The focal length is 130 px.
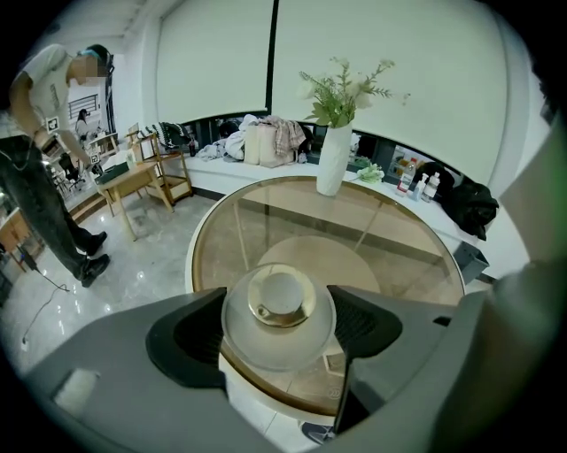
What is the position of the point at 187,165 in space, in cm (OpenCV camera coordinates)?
(-96.8, -59.4, 113.2)

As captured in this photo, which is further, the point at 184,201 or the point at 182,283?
the point at 184,201

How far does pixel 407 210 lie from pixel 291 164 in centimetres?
77.2

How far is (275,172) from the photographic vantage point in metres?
0.822

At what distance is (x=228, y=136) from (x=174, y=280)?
1.719 metres

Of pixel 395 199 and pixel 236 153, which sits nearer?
pixel 395 199

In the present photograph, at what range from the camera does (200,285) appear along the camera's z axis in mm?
163

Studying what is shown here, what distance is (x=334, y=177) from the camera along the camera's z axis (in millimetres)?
336

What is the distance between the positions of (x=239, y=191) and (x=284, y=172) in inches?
20.40

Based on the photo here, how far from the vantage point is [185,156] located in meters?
1.184

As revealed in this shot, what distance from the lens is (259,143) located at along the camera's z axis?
74.0 cm

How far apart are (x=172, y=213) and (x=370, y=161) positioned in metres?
1.783

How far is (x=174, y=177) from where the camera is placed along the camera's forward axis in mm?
1314

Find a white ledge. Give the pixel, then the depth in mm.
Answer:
(225, 176), 1026 mm

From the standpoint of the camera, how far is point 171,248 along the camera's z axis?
0.752 m

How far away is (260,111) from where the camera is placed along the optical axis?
0.813m

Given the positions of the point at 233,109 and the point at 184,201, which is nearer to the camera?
the point at 233,109

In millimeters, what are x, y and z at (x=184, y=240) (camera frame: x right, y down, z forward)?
(-693, 114, 823)
